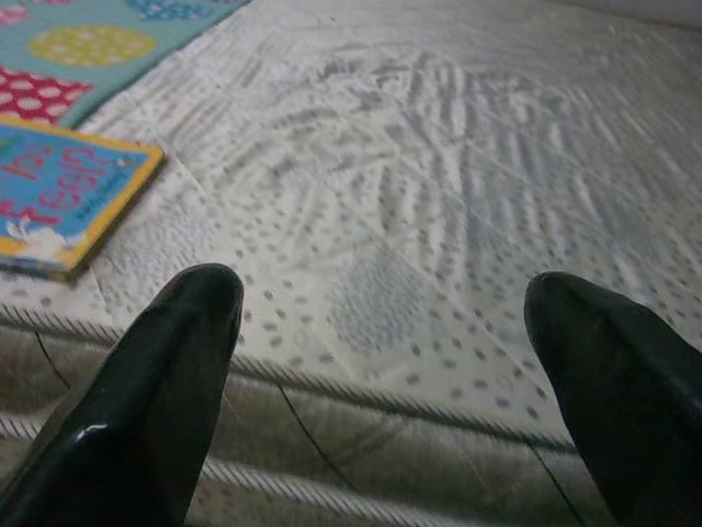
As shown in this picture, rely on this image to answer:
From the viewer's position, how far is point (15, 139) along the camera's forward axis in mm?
372

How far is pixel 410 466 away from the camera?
25.3 cm

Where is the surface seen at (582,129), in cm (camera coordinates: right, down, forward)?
(31.1, -18.1, 59.2)

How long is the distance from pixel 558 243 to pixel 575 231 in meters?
0.033

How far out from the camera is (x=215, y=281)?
9.2cm

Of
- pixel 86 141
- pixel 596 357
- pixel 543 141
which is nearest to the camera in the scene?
pixel 596 357

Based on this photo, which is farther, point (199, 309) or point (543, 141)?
point (543, 141)

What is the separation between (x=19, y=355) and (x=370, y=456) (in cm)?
21.2

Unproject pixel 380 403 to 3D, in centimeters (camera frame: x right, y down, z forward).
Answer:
(1.6, 8.1, 25.5)

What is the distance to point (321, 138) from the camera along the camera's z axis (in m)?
0.462

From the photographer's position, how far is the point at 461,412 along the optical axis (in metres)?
0.257

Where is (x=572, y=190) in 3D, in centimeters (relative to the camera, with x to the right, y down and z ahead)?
(23.1, -7.6, 46.2)

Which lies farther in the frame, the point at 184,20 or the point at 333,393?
the point at 184,20

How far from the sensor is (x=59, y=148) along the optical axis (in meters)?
0.377

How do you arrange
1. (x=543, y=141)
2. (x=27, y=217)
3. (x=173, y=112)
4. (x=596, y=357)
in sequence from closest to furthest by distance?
(x=596, y=357) → (x=27, y=217) → (x=173, y=112) → (x=543, y=141)

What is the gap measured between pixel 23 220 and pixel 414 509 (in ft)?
1.059

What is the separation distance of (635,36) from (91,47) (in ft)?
3.887

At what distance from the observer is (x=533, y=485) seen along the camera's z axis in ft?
0.822

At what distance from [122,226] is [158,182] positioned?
0.061 metres

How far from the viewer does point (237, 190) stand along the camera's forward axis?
0.378m

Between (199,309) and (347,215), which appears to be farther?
(347,215)

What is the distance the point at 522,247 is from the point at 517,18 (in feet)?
2.872

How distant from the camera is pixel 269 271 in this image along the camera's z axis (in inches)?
12.32
